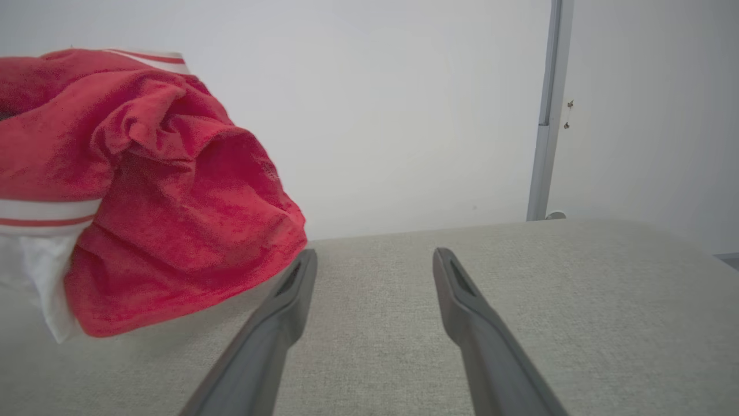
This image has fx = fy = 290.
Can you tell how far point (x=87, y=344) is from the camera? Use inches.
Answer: Its depth is about 11 in.
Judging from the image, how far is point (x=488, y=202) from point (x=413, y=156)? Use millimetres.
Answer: About 173 mm apart.
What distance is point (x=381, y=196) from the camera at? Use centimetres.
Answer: 55 cm, roughly.
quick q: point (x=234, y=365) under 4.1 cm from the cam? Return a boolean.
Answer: False
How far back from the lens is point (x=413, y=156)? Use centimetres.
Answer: Around 51 cm.
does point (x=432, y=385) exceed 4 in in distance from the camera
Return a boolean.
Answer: True
